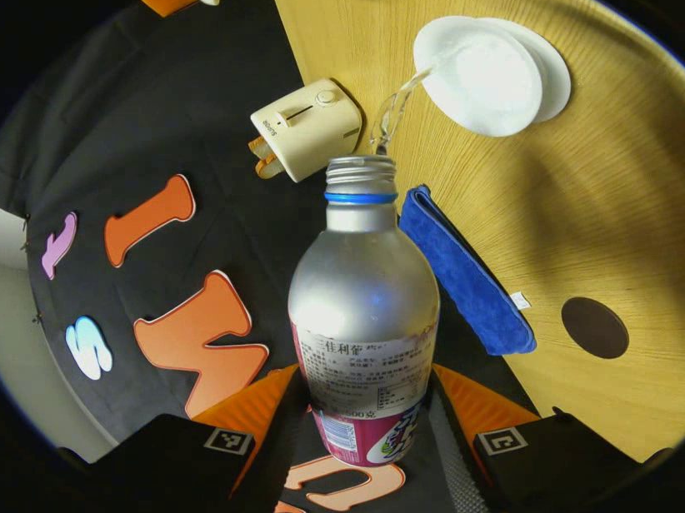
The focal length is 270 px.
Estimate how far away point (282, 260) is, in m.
0.493
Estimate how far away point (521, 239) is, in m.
0.244
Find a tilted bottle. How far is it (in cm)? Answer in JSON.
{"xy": [363, 304], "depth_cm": 8.4}
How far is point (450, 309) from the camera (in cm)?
48.0
